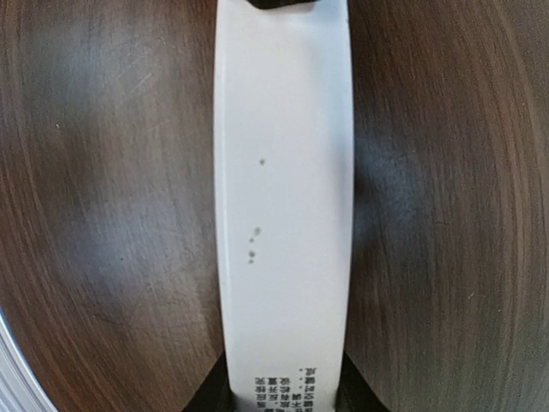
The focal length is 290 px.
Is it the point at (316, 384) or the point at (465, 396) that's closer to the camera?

The point at (316, 384).

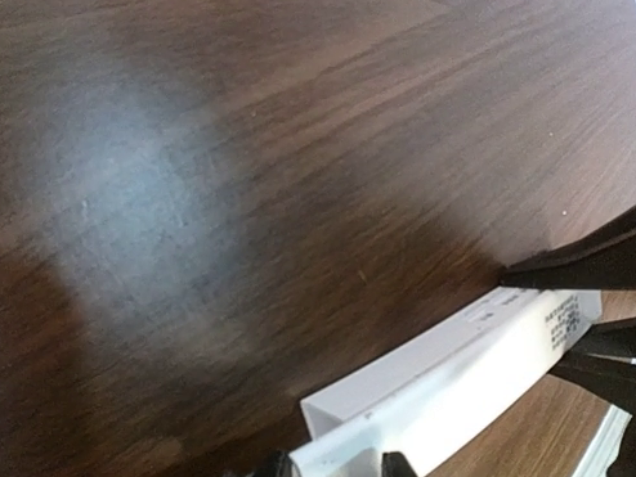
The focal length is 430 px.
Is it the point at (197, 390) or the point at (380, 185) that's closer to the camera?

The point at (197, 390).

